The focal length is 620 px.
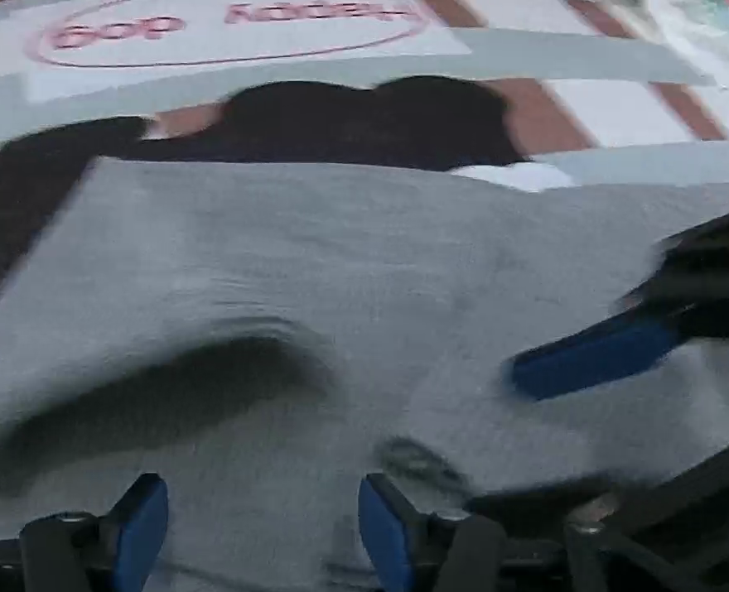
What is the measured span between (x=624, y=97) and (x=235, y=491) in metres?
0.417

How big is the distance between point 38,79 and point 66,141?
6.2cm

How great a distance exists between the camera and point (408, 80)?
0.360 m

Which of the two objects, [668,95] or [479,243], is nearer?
[479,243]

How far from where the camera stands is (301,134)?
0.304 metres

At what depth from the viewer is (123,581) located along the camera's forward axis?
0.282ft

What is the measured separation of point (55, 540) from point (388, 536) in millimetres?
60

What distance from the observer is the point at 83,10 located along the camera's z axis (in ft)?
1.105

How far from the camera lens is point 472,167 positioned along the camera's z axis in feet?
1.058

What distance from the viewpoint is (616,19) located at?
21.21 inches

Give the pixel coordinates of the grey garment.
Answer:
(218, 297)

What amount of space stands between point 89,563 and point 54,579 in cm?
1.3

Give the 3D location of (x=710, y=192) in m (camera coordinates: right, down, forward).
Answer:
(0.244, -0.075, 0.378)

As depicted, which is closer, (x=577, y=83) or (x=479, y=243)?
(x=479, y=243)

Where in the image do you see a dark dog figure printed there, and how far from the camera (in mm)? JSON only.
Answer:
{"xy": [334, 123], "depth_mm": 314}

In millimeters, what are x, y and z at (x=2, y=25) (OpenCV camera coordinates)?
(-219, -179, 314)

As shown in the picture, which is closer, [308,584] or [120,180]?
[308,584]

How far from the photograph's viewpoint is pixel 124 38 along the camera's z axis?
0.327 m

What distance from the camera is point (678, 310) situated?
0.165 metres
